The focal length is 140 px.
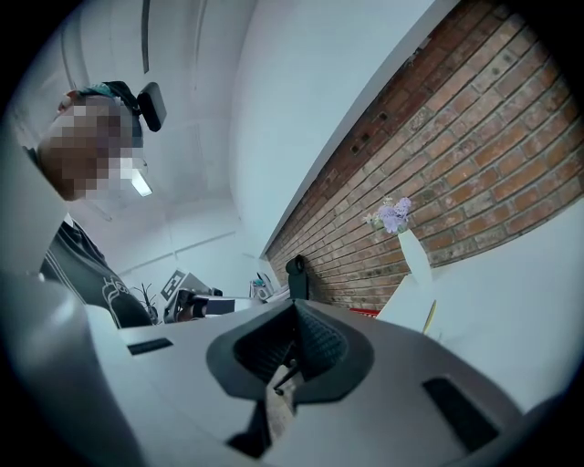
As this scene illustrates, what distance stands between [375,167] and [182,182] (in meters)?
2.99

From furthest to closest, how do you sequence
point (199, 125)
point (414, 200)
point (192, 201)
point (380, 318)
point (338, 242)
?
point (192, 201)
point (199, 125)
point (338, 242)
point (414, 200)
point (380, 318)

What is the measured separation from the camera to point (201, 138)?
158.9cm

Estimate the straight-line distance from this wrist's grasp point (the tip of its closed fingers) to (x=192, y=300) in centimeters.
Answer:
16.3

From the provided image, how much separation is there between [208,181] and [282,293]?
250.1cm

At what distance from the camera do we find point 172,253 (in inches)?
82.53

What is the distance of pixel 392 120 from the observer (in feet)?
1.23

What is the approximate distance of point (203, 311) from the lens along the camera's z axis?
0.16 meters

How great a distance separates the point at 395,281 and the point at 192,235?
308.4 cm

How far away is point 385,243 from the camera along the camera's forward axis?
23.40 inches

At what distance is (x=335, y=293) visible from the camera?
107.3 cm

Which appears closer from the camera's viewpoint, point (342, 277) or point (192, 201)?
point (342, 277)

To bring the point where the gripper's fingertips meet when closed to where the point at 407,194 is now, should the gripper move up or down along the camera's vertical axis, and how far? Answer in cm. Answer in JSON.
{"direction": "up", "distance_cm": 20.8}

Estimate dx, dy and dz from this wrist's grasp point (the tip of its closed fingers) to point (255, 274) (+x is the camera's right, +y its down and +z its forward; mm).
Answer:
(-704, 696, 2340)

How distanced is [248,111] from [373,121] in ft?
3.91

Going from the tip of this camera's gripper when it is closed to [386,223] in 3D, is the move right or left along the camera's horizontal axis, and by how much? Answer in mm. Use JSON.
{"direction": "right", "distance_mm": 311}

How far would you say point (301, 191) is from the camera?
0.88 metres

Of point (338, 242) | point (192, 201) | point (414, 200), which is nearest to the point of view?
point (414, 200)

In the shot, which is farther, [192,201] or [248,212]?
[192,201]

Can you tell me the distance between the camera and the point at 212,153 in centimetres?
192.8

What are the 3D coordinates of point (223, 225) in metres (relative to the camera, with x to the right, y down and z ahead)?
(-1.447, -0.164, 2.653)

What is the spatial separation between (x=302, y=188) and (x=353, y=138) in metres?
0.41

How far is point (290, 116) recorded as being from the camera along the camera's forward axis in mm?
637

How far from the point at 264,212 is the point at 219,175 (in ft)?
5.83

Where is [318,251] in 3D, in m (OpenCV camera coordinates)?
(0.200, 0.144, 1.108)

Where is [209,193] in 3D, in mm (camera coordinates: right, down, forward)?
(-1858, -884, 2714)
